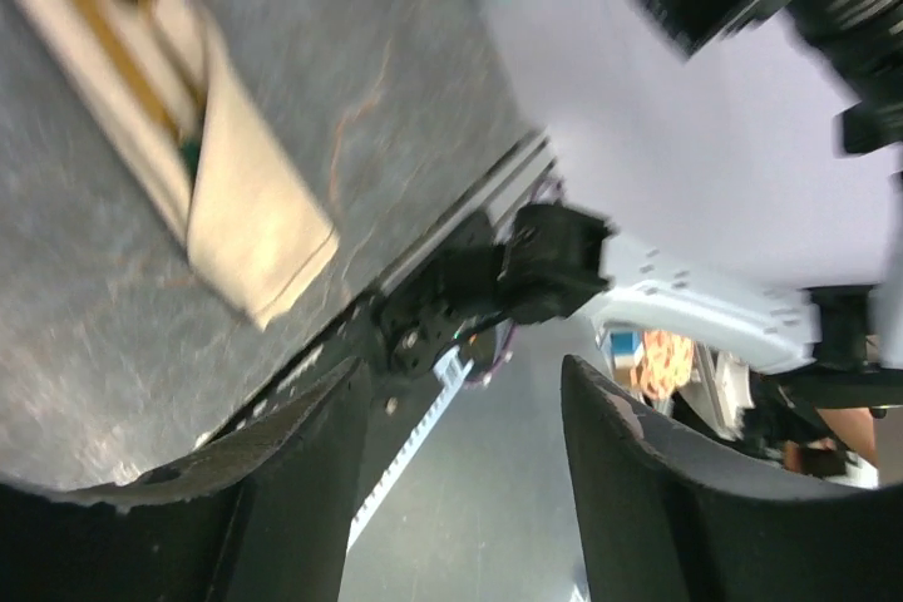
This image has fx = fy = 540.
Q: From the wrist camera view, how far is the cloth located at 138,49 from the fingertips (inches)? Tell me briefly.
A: Around 10.1 inches, I'd say.
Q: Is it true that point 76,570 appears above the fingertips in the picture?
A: No.
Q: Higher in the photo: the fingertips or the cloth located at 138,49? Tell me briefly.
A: In the photo, the cloth located at 138,49 appears higher than the fingertips.
